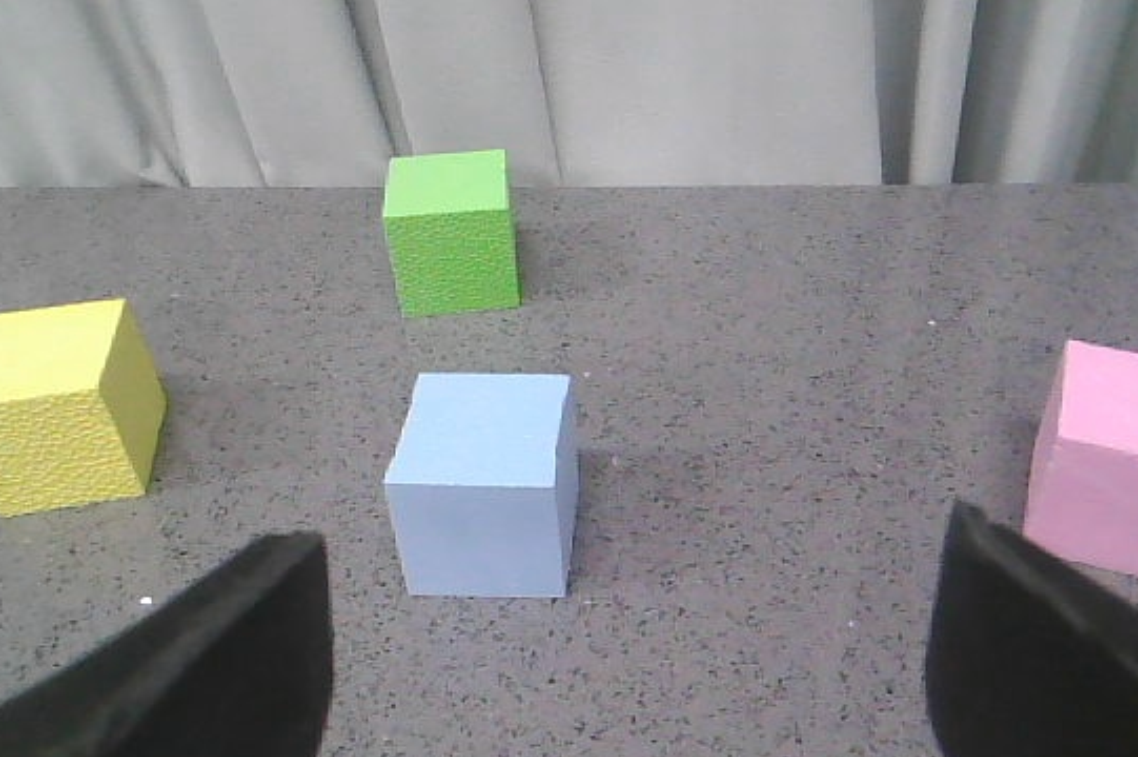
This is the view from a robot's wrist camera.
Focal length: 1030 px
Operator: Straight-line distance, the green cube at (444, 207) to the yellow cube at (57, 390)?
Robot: roughly 7.3 inches
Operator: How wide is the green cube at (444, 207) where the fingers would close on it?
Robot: roughly 2.5 inches
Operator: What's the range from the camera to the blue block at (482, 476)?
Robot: roughly 14.0 inches
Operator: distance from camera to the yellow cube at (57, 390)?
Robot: roughly 15.8 inches
